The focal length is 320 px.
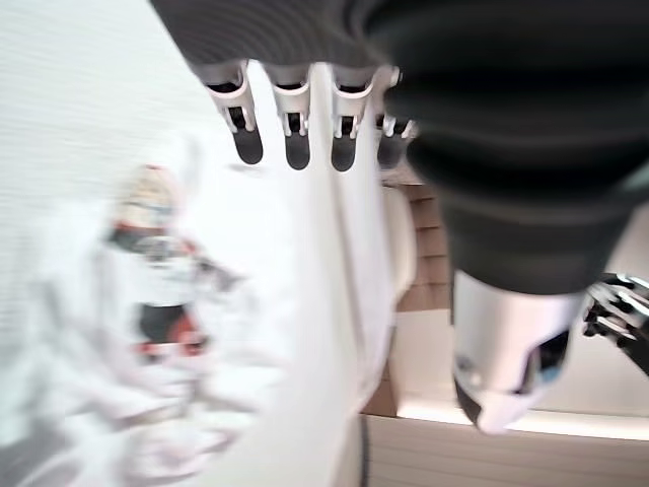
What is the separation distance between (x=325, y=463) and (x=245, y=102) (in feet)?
2.56

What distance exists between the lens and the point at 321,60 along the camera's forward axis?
0.07m

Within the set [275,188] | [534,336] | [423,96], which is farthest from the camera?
[275,188]

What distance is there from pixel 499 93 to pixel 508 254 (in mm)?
35

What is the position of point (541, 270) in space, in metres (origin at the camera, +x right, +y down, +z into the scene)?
(0.048, 0.002, 0.073)

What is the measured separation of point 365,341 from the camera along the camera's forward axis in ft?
3.17

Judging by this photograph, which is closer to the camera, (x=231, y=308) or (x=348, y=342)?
(x=231, y=308)

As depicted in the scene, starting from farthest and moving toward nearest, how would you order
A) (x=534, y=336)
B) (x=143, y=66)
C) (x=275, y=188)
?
1. (x=275, y=188)
2. (x=143, y=66)
3. (x=534, y=336)

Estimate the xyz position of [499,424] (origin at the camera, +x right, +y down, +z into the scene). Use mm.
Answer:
(61, 59, 115)

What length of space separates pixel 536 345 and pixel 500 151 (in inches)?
2.28

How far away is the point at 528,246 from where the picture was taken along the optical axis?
0.07 m

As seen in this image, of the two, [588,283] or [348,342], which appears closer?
[588,283]

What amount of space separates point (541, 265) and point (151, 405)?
0.38 meters

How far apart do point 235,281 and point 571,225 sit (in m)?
0.45

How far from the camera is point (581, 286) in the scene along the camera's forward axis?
7.5 centimetres

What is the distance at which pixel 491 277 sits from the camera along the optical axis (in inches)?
3.16

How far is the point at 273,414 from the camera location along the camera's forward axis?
52.5 centimetres

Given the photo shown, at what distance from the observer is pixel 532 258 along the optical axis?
0.07m

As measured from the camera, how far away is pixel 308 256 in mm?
688

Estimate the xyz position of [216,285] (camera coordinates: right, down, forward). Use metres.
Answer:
(-0.158, 0.032, 0.431)

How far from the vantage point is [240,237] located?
484mm

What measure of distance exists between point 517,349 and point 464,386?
0.03 m
